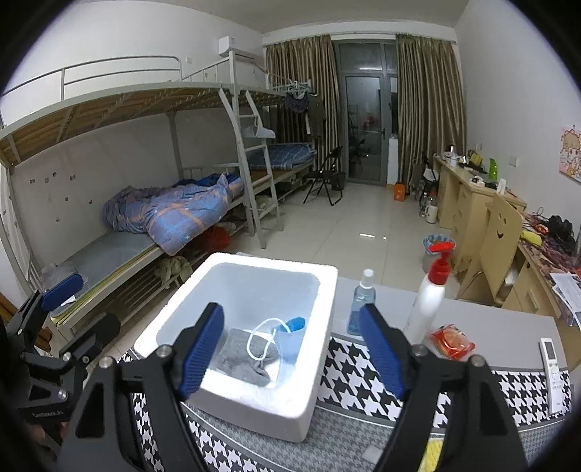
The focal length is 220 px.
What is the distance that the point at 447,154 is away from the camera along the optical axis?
209.8 centimetres

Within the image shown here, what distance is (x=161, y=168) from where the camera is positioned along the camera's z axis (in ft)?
6.70

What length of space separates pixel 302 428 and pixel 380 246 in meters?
1.98

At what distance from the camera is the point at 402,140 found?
111.34 inches

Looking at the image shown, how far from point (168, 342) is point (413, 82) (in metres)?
3.83

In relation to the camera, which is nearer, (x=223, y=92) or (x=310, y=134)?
(x=223, y=92)

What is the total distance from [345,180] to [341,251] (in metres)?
2.27

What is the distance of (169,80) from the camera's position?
1698mm

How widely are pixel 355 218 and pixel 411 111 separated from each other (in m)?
2.02

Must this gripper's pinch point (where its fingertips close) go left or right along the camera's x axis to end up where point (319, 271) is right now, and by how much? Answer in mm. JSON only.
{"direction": "right", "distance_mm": 31}

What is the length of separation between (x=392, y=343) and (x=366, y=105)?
3.91 metres

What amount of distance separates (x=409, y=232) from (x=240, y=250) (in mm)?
1734

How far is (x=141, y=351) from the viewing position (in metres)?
0.16

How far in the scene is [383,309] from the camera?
392 mm

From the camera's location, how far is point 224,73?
93.36 inches

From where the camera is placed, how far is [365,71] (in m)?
2.62

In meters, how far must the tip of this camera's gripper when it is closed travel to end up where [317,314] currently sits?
0.08

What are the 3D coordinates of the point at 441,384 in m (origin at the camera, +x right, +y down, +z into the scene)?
(0.056, 0.051, 0.057)

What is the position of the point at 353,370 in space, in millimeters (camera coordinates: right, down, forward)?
(95, 188, 294)

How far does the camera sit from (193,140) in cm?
234.3

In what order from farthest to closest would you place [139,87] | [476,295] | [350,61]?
[350,61], [476,295], [139,87]

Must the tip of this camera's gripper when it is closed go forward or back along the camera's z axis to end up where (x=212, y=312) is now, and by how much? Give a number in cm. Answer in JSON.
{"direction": "back", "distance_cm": 2.6}

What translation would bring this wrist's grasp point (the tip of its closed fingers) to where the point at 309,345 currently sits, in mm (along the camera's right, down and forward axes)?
(14, 44, 41)

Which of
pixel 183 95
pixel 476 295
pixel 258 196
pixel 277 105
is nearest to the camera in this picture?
pixel 476 295

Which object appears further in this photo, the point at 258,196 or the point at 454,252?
the point at 258,196

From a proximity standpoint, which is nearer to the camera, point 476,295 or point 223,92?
point 476,295

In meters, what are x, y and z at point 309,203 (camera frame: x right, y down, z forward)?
(0.248, -0.586, 2.940)
